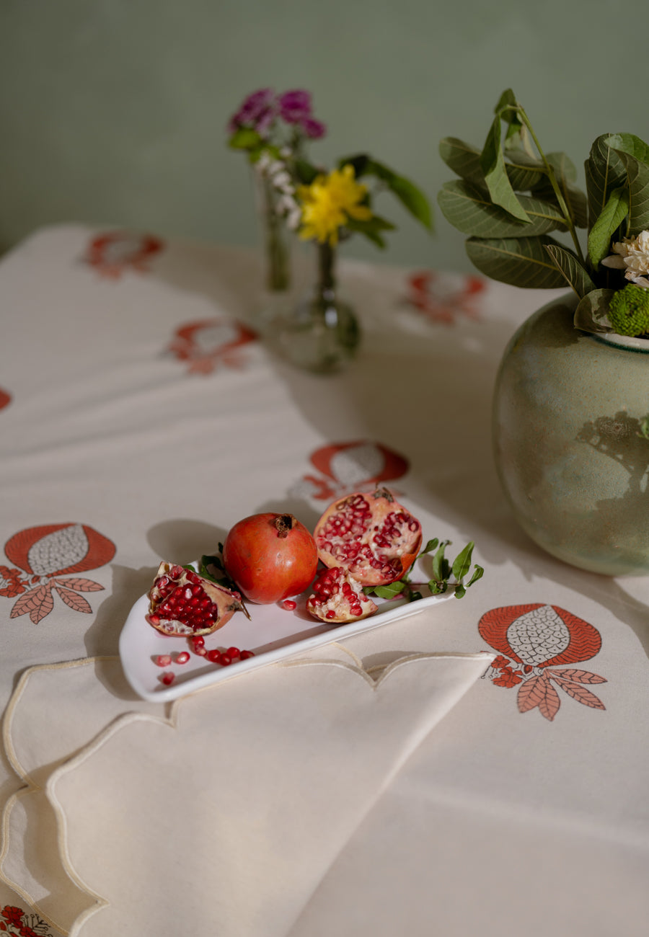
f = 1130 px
Depth reading at the large green leaf at pixel x=492, y=216? Round it.
=> It's about 93 centimeters away.
how far away is the surface at x=588, y=713 from the camera in this shot
Round it.
=> Approximately 86 centimeters.
Estimate depth: the green leaf sprig at pixel x=438, y=576. Round it.
=> Roughly 93 centimeters from the viewpoint.
how far apart the halved pomegranate at pixel x=368, y=537 and the large green leaf at pixel x=492, y=216
Round it.
=> Around 28 centimeters, point to point.
